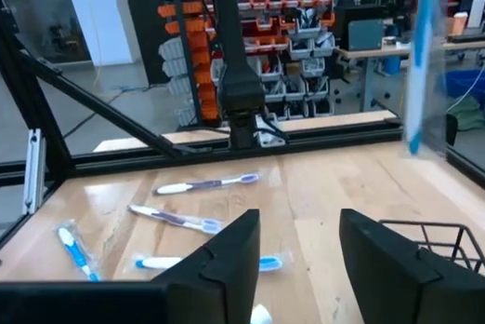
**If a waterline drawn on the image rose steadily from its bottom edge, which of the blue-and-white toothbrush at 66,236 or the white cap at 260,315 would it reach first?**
the white cap

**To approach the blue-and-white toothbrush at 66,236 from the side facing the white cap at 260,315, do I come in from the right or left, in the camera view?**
right

